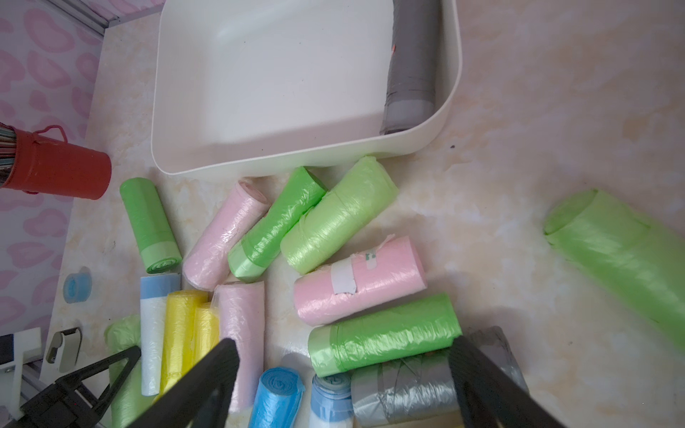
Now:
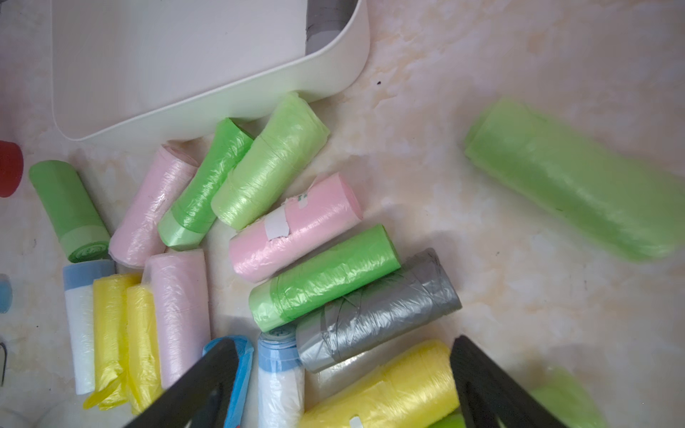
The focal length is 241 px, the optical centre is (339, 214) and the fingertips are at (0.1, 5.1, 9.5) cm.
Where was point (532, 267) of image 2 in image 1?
[610, 366]
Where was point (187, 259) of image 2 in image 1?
[252, 291]
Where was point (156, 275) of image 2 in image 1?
[224, 304]
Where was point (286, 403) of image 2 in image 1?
out of view
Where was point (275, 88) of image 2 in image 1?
[355, 151]
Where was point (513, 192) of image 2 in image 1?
[594, 282]
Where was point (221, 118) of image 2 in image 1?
[296, 167]
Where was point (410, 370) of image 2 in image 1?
out of view
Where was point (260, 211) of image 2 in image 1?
[324, 259]
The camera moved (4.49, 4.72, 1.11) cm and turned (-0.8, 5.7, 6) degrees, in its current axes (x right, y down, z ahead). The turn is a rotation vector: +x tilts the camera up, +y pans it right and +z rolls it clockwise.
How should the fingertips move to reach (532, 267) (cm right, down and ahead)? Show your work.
In image 1: (610, 366)
Lens distortion: small, but non-square pixels can throw off triangulation
Estimated depth ≈ 20.7 cm
Right of the camera ≈ 16.7 cm
Down from the camera ≈ 4.3 cm
From the fingertips = (right, down, depth) − fingertips = (16.7, 4.3, 20.7) − (0.1, 5.1, 9.5) = (16.6, -0.8, 11.2) cm
Between the fingers? no
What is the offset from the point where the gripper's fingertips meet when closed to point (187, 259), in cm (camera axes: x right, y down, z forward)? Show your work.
In image 1: (252, 291)
Lens distortion: small
Corrected for the turn = (252, 291) rotated by (0.8, -5.7, -6) degrees = (233, 301)
Disparity in x = 233 − 187 = 46 px
Pixels from centre = 233 − 339 = -106 px
Depth = (focal length × move right − pixels from centre × move ahead) / disparity = (241 × 4.49 − (-106) × 1.11) / 46 = (1082.09 − (-117.66)) / 46 = 1199.75 / 46 = 26.1 cm
Right of the camera ≈ -16.4 cm
Down from the camera ≈ 4.5 cm
From the fingertips = (right, down, depth) − fingertips = (-16.4, 4.5, 26.1) − (0.1, 5.1, 9.5) = (-16.5, -0.6, 16.6) cm
Between the fingers? no
